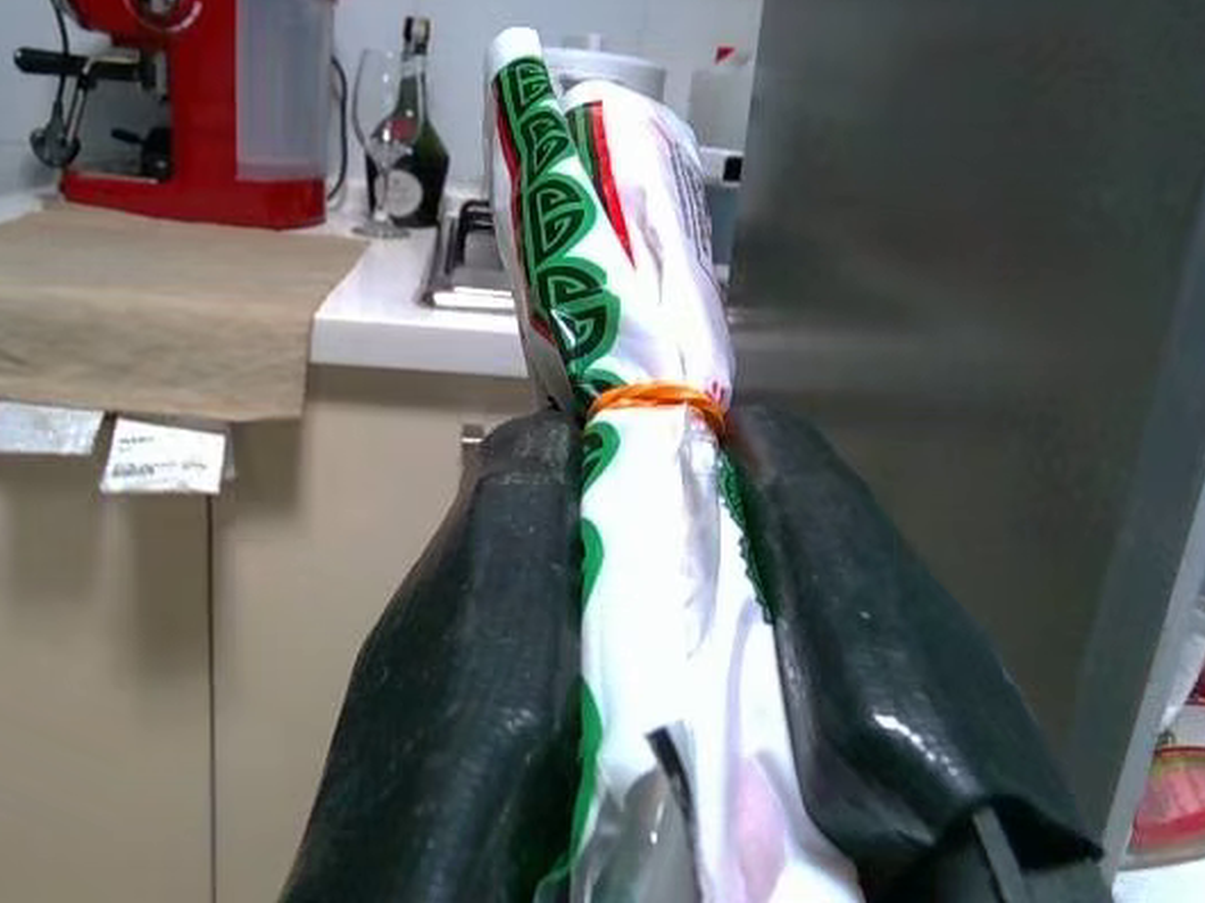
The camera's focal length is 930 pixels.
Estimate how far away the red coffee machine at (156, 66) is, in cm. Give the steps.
Actual size ≈ 31.8 cm
Opposite edges: (17, 50), (340, 88)
Size in pixels = √((340 - 17)² + (88 - 50)²) = 325 px
Distance from the camera = focal length × actual size / size in pixels = 930 × 31.8 / 325 = 91.0 cm
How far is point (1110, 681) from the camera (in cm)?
28.6
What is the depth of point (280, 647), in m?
0.73
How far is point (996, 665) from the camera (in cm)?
6.2
